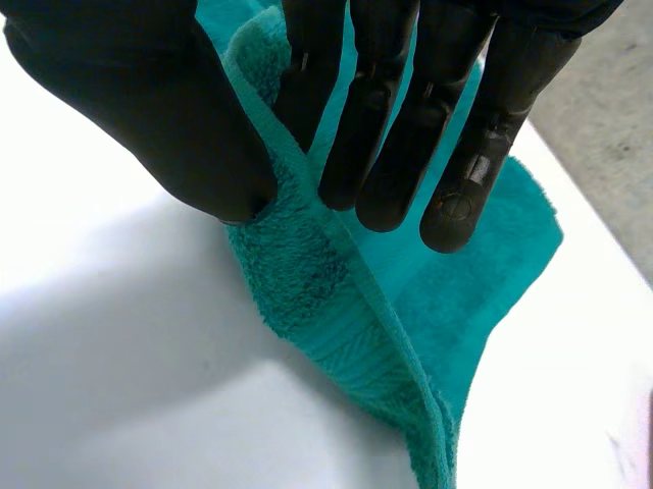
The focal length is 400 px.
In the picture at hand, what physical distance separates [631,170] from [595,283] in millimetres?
236

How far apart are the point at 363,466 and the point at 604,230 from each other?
58.2 centimetres

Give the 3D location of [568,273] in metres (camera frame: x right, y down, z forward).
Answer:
(0.251, 0.033, 0.408)

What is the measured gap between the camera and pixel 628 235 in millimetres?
581

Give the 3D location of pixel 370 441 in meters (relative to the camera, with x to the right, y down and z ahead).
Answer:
(0.021, 0.087, 0.174)

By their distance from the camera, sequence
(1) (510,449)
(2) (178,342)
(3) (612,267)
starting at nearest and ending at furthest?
(2) (178,342) < (1) (510,449) < (3) (612,267)

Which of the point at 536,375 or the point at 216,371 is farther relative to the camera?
the point at 536,375

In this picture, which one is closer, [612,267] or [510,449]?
[510,449]

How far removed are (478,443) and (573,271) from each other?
28.4cm

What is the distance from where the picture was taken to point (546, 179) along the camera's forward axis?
53.2 cm

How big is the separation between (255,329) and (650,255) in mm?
635

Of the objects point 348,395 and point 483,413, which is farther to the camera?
point 483,413

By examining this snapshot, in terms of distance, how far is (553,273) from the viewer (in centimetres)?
38.4

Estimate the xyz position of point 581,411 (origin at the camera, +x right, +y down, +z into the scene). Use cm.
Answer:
(18.8, 12.4, 29.0)

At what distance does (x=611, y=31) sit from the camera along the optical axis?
0.551 m

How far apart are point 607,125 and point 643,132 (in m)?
0.044

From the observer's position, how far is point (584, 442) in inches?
10.69

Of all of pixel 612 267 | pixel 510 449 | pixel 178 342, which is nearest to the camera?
pixel 178 342

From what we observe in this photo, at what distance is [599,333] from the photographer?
1.236 feet

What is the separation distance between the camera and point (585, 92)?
23.02 inches

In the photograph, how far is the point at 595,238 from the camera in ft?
1.741

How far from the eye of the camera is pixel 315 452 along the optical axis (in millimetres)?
159

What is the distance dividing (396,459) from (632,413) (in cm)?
27.9
